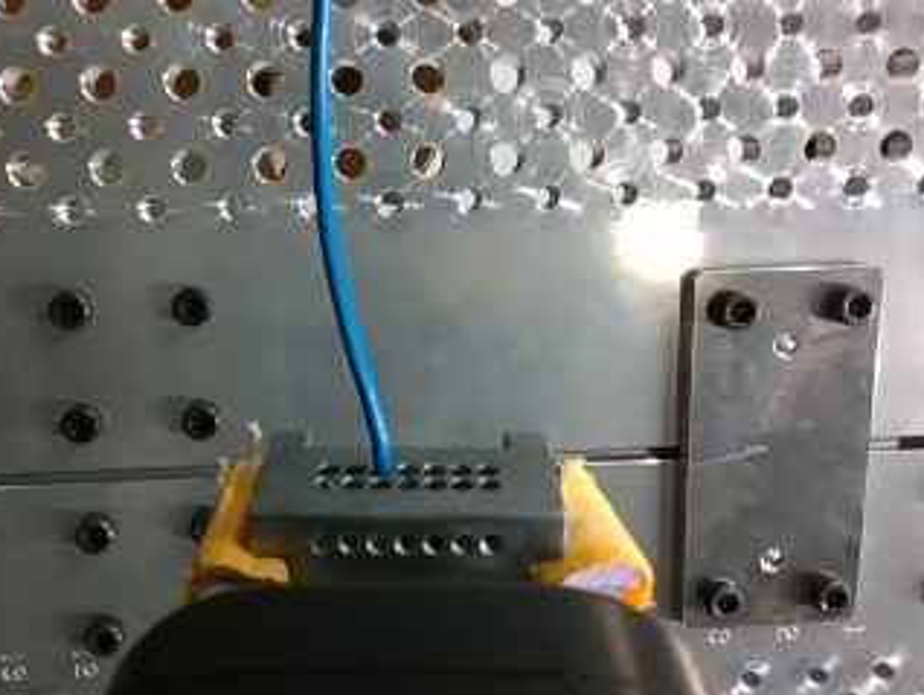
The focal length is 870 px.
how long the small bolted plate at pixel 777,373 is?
9.9 centimeters
